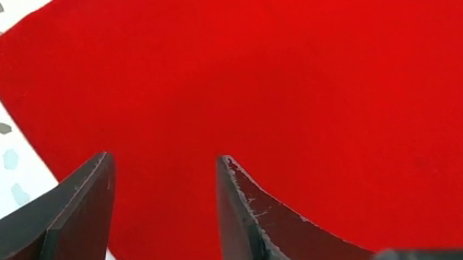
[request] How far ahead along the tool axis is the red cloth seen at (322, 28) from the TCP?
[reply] 11.7 centimeters.
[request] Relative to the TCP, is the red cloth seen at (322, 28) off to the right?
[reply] Yes.
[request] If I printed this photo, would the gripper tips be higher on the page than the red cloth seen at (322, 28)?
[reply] No.
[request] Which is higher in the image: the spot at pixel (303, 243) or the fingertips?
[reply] The fingertips.
